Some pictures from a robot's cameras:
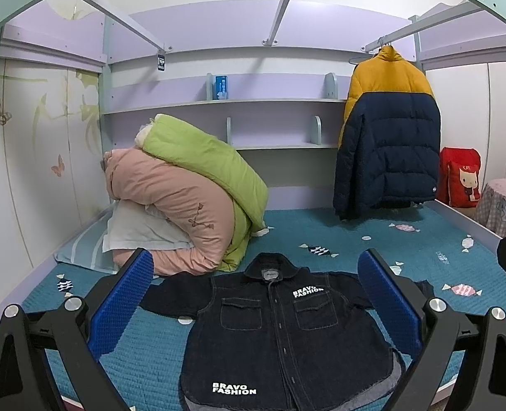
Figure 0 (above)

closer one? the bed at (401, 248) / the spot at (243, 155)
bed at (401, 248)
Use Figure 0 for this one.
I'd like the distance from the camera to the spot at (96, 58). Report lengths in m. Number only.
0.984
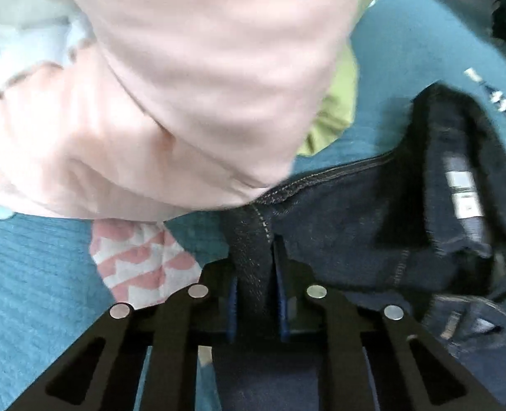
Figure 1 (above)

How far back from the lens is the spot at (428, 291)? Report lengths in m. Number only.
0.152
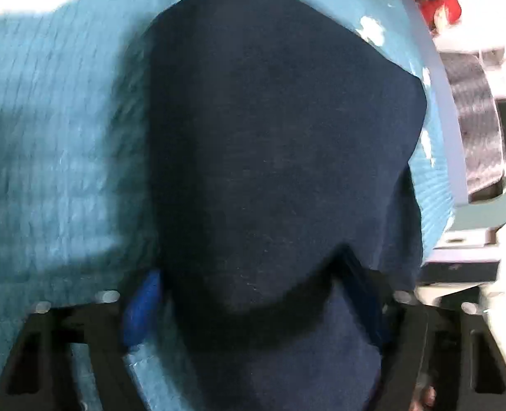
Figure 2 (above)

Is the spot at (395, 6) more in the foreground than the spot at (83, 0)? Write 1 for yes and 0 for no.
0
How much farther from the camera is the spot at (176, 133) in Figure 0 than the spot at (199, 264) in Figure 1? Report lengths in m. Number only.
0.791
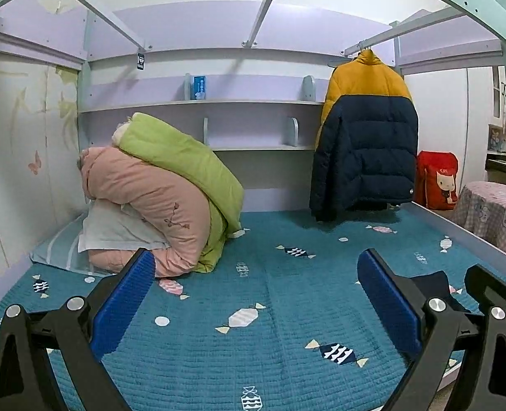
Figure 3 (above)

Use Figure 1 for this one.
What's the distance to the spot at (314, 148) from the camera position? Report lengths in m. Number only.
0.173
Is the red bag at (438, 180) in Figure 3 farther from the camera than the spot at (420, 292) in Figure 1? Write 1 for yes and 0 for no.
1
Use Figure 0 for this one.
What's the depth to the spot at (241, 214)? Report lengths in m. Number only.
0.965
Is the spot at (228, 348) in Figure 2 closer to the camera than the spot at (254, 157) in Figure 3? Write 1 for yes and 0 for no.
1
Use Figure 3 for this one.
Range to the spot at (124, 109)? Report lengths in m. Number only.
1.190
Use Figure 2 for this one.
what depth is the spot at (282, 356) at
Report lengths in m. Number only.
0.105
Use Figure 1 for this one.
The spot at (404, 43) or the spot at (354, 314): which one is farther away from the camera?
spot at (404, 43)
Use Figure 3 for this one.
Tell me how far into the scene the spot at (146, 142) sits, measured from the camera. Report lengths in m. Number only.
0.863
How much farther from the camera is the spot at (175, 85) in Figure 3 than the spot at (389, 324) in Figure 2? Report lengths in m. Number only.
1.126
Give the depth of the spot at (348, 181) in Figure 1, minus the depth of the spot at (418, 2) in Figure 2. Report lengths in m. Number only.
-0.597
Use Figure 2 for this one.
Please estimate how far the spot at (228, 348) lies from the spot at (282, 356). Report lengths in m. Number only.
0.027
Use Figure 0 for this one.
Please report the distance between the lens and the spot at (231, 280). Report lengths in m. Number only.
0.868
